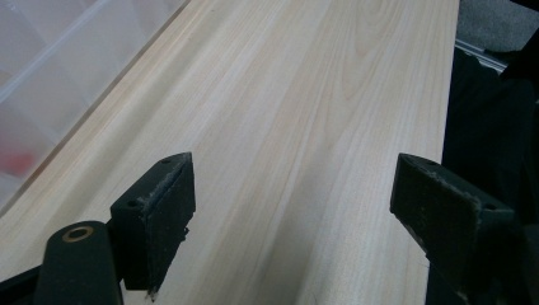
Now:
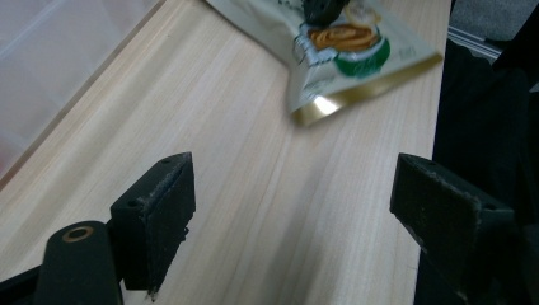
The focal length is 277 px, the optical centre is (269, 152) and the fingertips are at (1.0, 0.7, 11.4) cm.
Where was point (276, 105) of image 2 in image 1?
[293, 107]
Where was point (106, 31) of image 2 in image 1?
[131, 35]
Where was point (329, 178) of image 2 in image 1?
[345, 178]
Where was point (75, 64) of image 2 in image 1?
[105, 64]
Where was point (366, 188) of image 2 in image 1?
[380, 189]
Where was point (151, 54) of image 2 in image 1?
[173, 55]
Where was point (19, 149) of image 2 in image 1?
[51, 143]
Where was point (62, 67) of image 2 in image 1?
[94, 67]
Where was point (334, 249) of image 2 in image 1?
[350, 247]
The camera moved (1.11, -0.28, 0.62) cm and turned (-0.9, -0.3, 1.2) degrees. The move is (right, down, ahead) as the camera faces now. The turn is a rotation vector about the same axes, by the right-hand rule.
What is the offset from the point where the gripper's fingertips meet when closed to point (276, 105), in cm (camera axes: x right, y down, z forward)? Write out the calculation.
Same point in image 1: (293, 107)
Lens distortion: small
Corrected for the turn = (293, 107) rotated by (0.9, 0.3, -1.2) degrees = (294, 102)
Shift in x = 294 − 276 = 18 px
Pixels from centre = 294 − 269 = 25 px
Depth = (focal length × move right − pixels from centre × move ahead) / shift = (277 × 1.11 − 25 × 0.62) / 18 = (307.47 − 15.5) / 18 = 291.97 / 18 = 16.2 cm
Right of the camera = (x − centre x) × depth / focal length = (276 − 269) × 16.2 / 277 = 0.4 cm
Down from the camera = (y − centre y) × depth / focal length = (105 − 152) × 16.2 / 277 = -2.7 cm
From the fingertips = (right, down, depth) − fingertips = (0.4, -2.7, 16.2) − (1.0, 0.7, 11.4) = (-0.6, -3.4, 4.8) cm
Between the fingers? no
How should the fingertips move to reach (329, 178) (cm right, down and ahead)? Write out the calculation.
Same point in image 1: (345, 178)
Lens distortion: small
Corrected for the turn = (345, 178) rotated by (0.9, 0.3, -1.2) degrees = (347, 172)
Shift in x = 347 − 329 = 18 px
Pixels from centre = 347 − 269 = 78 px
Depth = (focal length × move right − pixels from centre × move ahead) / shift = (277 × 1.11 − 78 × 0.62) / 18 = (307.47 − 48.36) / 18 = 259.11 / 18 = 14.4 cm
Right of the camera = (x − centre x) × depth / focal length = (329 − 269) × 14.4 / 277 = 3.1 cm
Down from the camera = (y − centre y) × depth / focal length = (178 − 152) × 14.4 / 277 = 1.4 cm
From the fingertips = (right, down, depth) − fingertips = (3.1, 1.4, 14.4) − (1.0, 0.7, 11.4) = (2.1, 0.7, 3.0) cm
Between the fingers? no
